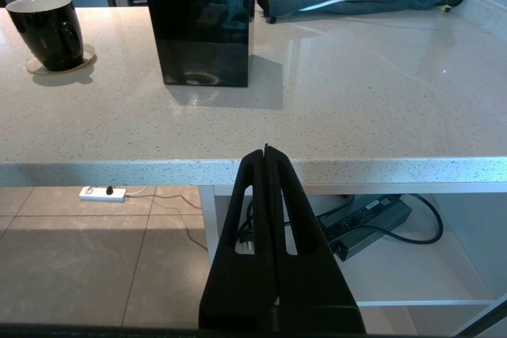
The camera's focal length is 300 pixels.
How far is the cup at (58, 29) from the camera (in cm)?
45.3
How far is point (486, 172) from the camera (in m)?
0.338
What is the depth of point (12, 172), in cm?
34.3
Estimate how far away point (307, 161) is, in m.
0.335
